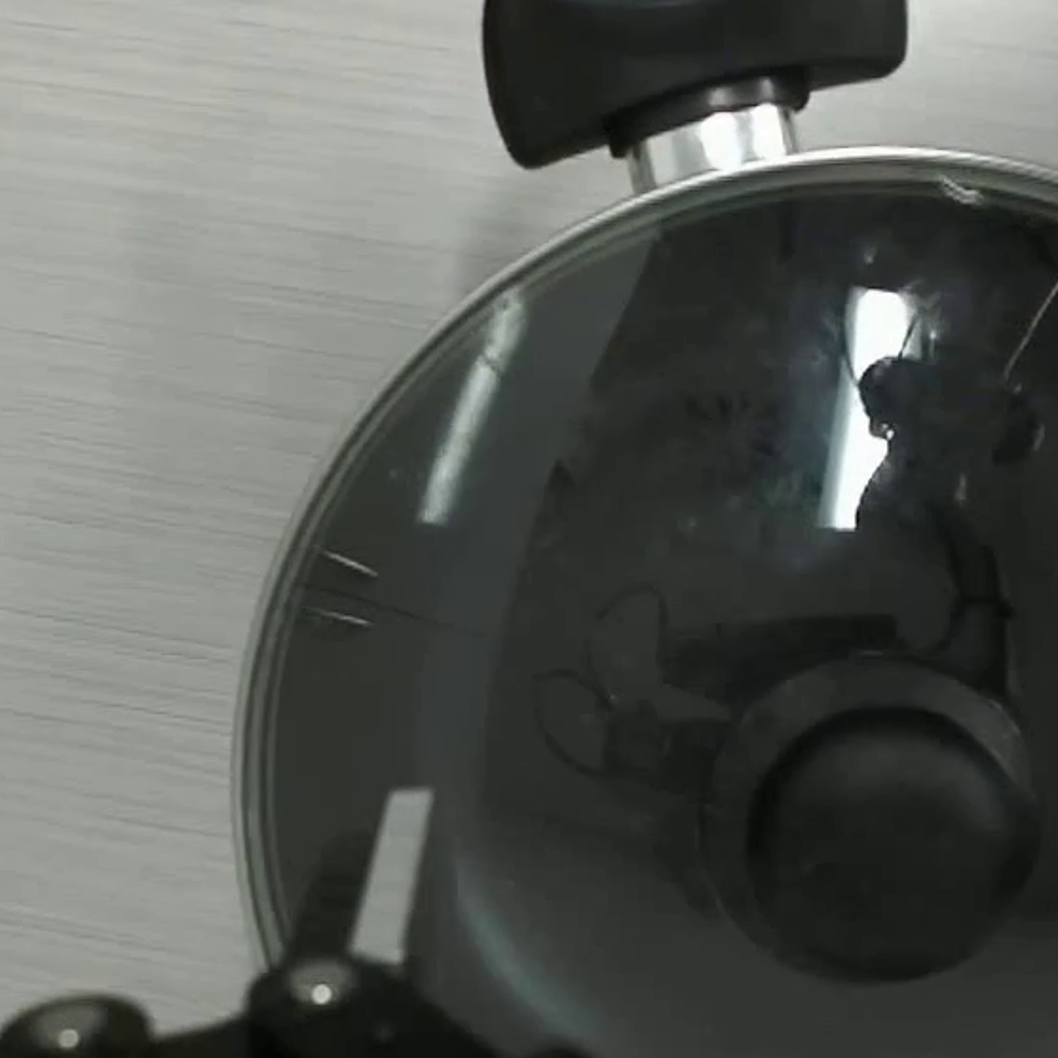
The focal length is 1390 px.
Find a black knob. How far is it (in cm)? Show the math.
Position in the image: (610, 69)
Endpoints: (487, 83), (838, 83)
Size in the image = 838 - 487 = 351 px
Real size ~ 7.1 cm
Depth = focal length * real size / size in the image = 1390 * 7.1 / 351 = 28.1 cm
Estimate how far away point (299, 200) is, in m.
0.386
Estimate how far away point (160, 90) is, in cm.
38.8
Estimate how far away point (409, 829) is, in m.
0.145
